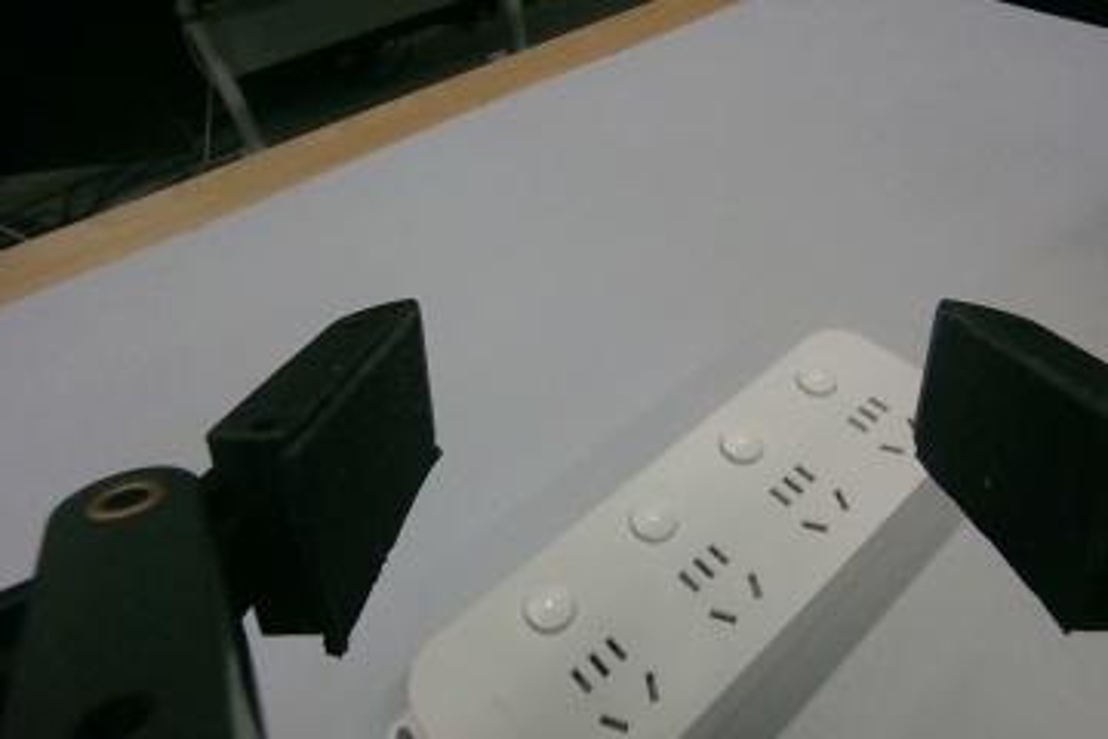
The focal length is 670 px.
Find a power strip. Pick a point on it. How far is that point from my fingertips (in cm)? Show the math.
Where the fingertips would meet: pixel (687, 381), depth ≈ 11.2 cm
Power strip: pixel (626, 638), depth ≈ 19.1 cm
Forward = object depth - fingertip depth = 19.1 - 11.2 = 7.9 cm
Right of the fingertips ≈ -1.0 cm
Down from the fingertips ≈ 7.5 cm
Distance = √(forward² + right² + down²) = √(7.9² + (-1.0)² + 7.5²) = 10.9 cm
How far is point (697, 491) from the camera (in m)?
0.22
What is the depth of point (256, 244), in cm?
38.0
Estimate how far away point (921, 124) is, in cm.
43.1
